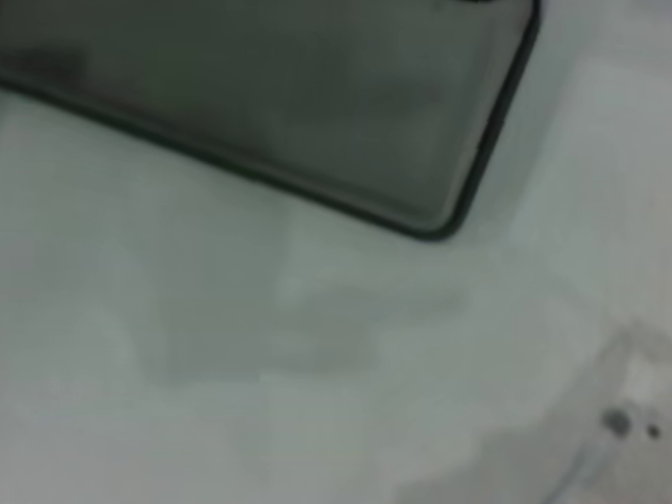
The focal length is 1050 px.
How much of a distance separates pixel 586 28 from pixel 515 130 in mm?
30

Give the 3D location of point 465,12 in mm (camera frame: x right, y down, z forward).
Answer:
(32, -59, 263)

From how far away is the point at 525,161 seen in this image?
25.8 cm

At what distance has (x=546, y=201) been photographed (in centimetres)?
25.5

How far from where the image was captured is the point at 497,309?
0.833 feet

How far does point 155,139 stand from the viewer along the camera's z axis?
0.278 metres

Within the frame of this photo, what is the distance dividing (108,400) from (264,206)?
0.214 ft

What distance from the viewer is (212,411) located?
266 mm

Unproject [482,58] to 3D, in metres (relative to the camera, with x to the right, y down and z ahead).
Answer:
(0.036, -0.048, 0.260)

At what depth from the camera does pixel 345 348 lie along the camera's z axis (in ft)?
0.855

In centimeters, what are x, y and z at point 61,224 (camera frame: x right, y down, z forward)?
(-7.5, -0.8, 28.4)

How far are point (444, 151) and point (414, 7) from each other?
0.038 m

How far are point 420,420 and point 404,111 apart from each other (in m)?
0.076

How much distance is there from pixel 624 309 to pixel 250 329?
0.296 ft

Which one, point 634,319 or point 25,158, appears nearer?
point 634,319

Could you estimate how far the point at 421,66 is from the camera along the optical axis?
26.4 centimetres

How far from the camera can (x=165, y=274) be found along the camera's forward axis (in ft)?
0.900

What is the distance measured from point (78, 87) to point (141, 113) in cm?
2.0

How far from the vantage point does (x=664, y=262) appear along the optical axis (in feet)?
0.812
